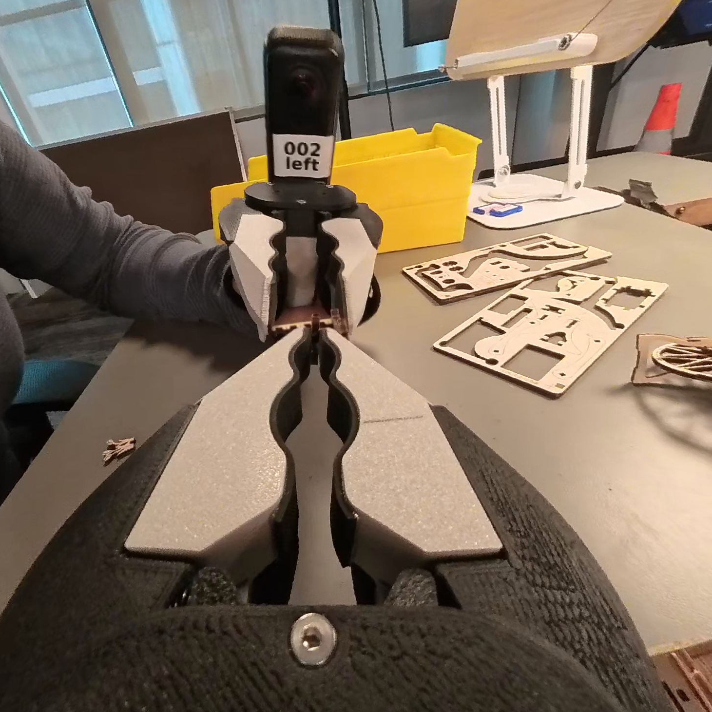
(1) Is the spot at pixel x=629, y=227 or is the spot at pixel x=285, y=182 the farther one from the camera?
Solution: The spot at pixel x=629, y=227.
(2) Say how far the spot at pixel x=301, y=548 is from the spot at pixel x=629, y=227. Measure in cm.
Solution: ~46.4 centimetres.
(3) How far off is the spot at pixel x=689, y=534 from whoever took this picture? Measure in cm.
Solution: ~17.1 centimetres.
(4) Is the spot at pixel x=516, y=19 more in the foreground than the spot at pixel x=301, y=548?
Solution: No.
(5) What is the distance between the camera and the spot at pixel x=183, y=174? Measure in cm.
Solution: ~248.0 centimetres.
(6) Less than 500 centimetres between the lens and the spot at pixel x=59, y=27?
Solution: Yes.
